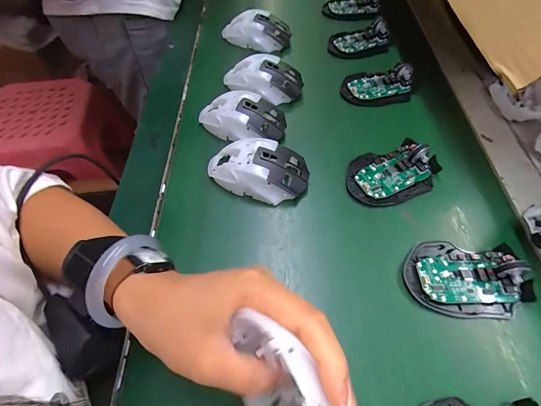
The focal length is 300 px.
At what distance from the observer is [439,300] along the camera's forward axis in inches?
10.83

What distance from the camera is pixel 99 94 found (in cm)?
85.1

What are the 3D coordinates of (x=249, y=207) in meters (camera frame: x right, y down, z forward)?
(-0.023, 0.005, 0.337)

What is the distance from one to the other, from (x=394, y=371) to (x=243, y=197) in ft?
0.715

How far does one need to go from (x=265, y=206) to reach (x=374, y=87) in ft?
0.819

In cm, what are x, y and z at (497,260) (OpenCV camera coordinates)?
(21.7, 5.5, 28.9)

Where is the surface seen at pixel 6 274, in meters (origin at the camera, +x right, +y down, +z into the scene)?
(-0.175, 0.047, 0.201)

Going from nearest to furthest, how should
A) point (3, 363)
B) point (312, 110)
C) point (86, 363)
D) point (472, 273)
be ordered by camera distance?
point (3, 363)
point (86, 363)
point (472, 273)
point (312, 110)

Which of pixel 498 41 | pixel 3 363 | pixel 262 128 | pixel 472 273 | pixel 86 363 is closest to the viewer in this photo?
pixel 3 363

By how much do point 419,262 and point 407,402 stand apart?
0.118 meters

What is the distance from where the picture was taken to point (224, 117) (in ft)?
1.236

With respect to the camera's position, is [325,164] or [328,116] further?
[328,116]

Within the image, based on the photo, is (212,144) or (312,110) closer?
(212,144)

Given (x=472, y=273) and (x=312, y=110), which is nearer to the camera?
(x=472, y=273)

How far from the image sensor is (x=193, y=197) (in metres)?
0.351

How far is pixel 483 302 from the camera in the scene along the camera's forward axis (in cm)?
27.6

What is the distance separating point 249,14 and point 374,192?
1.146 feet

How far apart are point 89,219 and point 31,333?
0.361 feet

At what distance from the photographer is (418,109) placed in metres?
0.429

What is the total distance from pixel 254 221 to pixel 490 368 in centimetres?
24.6

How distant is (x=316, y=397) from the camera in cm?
13.9

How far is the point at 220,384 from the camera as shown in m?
0.160

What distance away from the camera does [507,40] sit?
48.2cm
